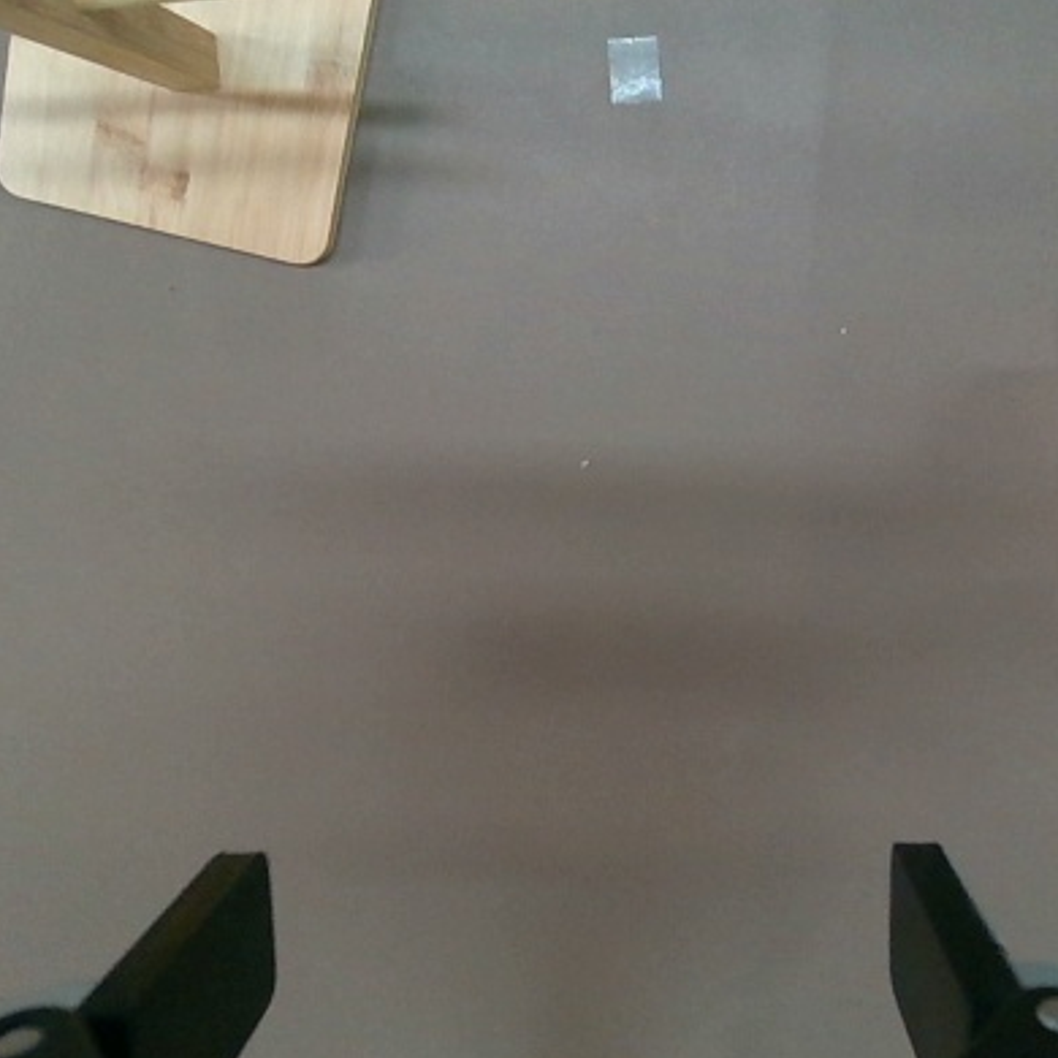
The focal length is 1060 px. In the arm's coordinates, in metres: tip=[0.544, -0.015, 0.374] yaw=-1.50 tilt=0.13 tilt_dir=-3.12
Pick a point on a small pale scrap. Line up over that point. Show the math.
Small pale scrap: pixel (636, 82)
Going straight down, the gripper lands at: (637, 438)
Gap right in the picture ≈ 0.004 m
Gap up in the picture ≈ 0.172 m
Picture right, in the arm's axes = (cos(yaw), sin(yaw)) = (cos(-1.50), sin(-1.50)) = (0.071, -0.997)
Picture up, in the arm's axes = (-sin(yaw), cos(yaw)) = (0.997, 0.071)
Move = gap right × picture right + gap up × picture up = 0.004 × (0.071, -0.997) + 0.172 × (0.997, 0.071) = (0.172, 0.008) m
New position = tip + move = (0.544, -0.015) + (0.172, 0.008) = (0.716, -0.007) m
Distance to move = √(0.172² + 0.008²) = 0.172 m
Already lined up (within 0.02 m)? 0.172 ≥ 0.02, so no
